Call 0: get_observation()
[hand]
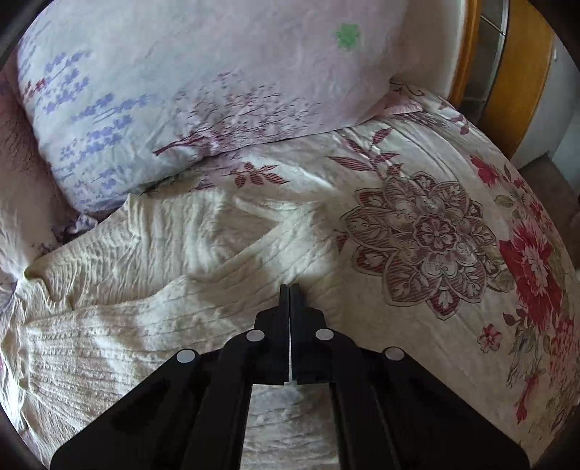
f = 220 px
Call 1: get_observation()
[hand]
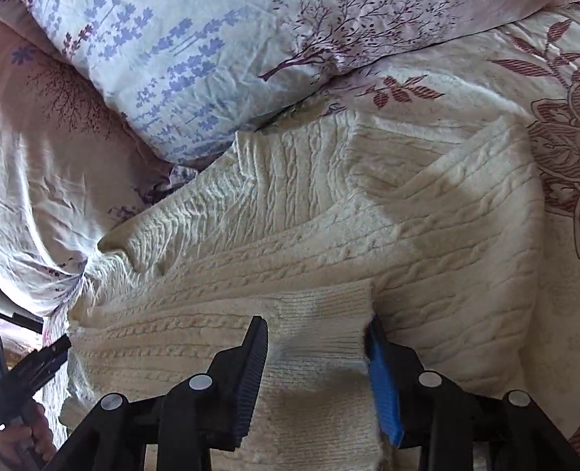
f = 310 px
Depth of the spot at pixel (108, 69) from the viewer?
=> Approximately 169 millimeters.
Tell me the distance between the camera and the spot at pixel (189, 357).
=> Approximately 148 millimeters.
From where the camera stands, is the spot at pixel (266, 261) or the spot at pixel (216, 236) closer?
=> The spot at pixel (266, 261).
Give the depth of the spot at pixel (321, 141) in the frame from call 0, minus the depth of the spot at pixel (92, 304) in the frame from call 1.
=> -103 millimeters.
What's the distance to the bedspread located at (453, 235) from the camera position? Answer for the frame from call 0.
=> Approximately 142 millimeters.
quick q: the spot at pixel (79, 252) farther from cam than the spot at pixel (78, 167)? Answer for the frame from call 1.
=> Yes.
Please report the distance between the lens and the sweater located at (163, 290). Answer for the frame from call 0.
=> Approximately 122 millimeters.
